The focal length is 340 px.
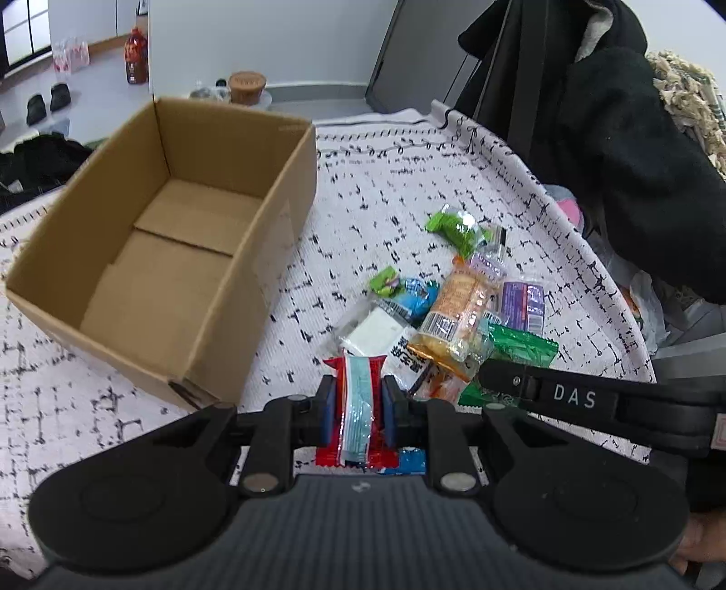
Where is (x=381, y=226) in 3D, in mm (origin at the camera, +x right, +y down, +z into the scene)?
(21, -74, 321)

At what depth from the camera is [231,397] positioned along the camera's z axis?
18.6 cm

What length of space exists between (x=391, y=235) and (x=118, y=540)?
31.2cm

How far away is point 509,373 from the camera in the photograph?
0.132 m

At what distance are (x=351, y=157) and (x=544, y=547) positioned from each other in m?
0.380

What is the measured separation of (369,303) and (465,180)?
0.224 metres

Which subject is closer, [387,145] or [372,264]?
[372,264]

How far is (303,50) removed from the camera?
1.040 metres

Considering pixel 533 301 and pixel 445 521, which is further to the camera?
pixel 533 301

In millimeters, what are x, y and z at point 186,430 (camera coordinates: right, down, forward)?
(-47, 35, 78)

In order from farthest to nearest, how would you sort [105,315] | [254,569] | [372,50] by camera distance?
[372,50] → [105,315] → [254,569]

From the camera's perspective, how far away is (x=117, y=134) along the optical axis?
0.190 metres

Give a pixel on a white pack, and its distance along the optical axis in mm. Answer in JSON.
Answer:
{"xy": [376, 332], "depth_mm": 247}

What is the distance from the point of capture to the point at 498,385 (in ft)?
0.449

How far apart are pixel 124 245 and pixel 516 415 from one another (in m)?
0.315

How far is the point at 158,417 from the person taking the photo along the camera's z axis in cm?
20.1

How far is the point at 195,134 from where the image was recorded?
245 mm

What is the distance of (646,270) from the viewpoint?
350 millimetres
